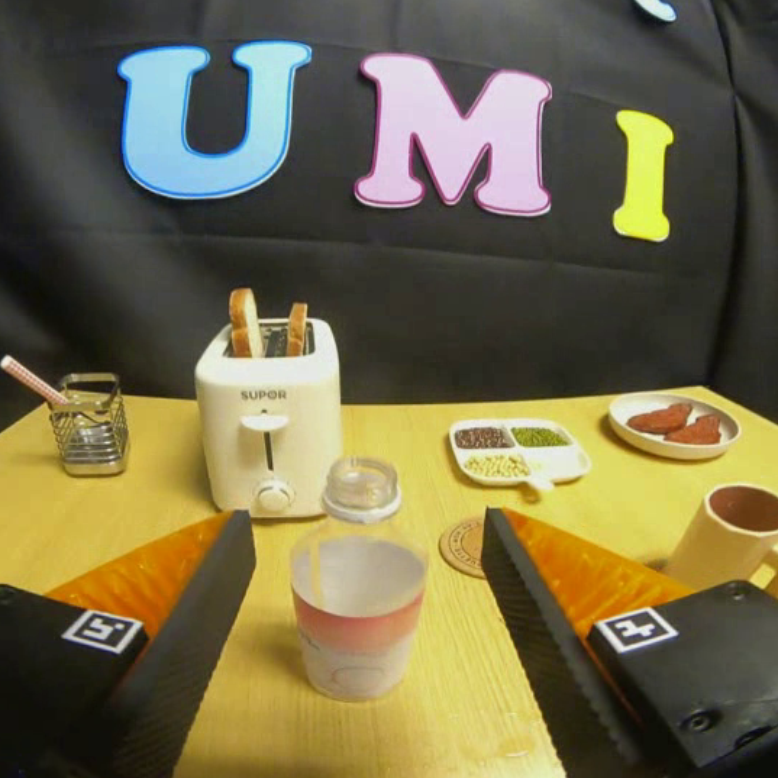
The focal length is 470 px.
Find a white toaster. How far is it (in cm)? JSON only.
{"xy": [267, 396], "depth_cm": 34.7}
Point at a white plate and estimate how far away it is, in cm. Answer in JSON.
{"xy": [633, 403], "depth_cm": 63.2}
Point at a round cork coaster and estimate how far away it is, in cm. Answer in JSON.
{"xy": [459, 545], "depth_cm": 34.7}
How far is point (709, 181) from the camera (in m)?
0.878
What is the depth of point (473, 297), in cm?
77.8
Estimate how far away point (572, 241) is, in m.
0.806
